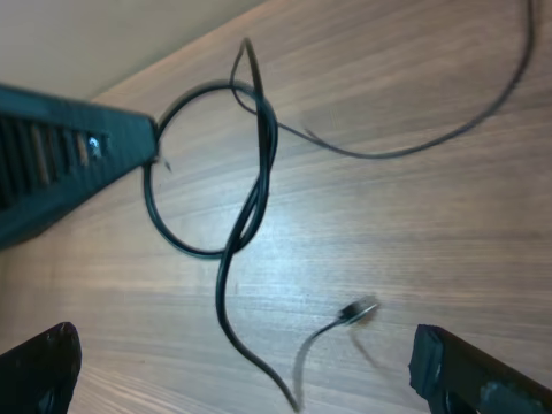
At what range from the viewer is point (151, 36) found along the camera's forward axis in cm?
57.7

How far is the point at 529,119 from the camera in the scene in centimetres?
29.9

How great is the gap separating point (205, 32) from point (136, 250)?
0.35 m

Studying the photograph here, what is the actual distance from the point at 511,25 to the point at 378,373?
12.24 inches

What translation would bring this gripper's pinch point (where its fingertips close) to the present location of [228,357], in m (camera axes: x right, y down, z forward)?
(-0.048, 0.134, 0.321)

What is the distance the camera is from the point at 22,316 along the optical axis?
2.405 ft

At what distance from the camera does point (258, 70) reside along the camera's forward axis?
0.48m

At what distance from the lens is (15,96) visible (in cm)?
11.7

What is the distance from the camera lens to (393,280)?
0.33m

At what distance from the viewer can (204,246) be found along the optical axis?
0.47 meters

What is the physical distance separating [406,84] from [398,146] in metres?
0.06

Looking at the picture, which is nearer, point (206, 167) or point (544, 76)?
point (544, 76)

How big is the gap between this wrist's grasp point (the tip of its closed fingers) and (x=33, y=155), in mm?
96

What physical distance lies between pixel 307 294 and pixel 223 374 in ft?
0.46

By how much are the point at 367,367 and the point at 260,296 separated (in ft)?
0.43

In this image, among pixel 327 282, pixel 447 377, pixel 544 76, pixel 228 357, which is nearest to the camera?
pixel 447 377

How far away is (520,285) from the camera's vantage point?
0.28 metres

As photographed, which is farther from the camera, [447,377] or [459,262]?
[459,262]

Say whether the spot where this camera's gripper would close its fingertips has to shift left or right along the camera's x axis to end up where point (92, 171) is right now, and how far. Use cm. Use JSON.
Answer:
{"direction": "left", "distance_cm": 5.8}

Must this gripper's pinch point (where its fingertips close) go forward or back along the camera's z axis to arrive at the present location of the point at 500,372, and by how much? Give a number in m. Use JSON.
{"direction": "back", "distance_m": 0.024}

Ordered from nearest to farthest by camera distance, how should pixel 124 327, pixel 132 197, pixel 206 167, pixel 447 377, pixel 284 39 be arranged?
1. pixel 447 377
2. pixel 284 39
3. pixel 206 167
4. pixel 124 327
5. pixel 132 197

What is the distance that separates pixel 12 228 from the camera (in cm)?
12.0

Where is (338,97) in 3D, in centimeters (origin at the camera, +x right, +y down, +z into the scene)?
(6.6, -11.7, 40.2)

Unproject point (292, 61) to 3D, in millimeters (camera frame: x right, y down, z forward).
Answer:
(19, -174, 447)

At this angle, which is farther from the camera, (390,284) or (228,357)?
(228,357)

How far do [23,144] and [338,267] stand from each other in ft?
0.97

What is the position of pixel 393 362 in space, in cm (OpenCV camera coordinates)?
(9.8, 13.1, 31.8)
